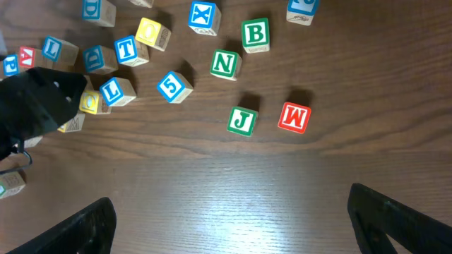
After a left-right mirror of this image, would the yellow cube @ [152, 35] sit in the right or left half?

right

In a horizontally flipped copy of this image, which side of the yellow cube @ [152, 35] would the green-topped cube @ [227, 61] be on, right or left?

left

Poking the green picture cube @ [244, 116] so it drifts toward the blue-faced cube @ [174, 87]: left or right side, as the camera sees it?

right

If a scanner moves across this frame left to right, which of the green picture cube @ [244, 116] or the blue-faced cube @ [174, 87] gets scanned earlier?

the blue-faced cube

